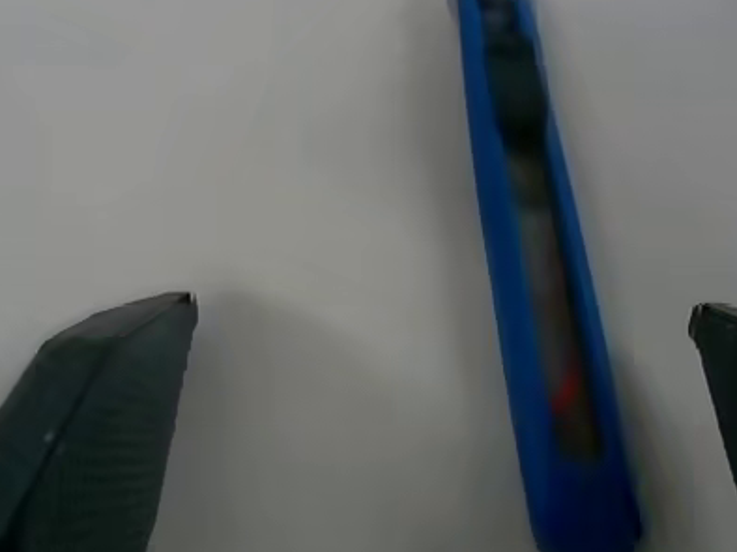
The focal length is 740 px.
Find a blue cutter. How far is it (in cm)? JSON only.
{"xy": [584, 509], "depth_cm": 9.7}
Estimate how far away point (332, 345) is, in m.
0.116
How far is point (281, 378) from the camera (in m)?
0.111
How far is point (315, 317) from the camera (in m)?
0.118
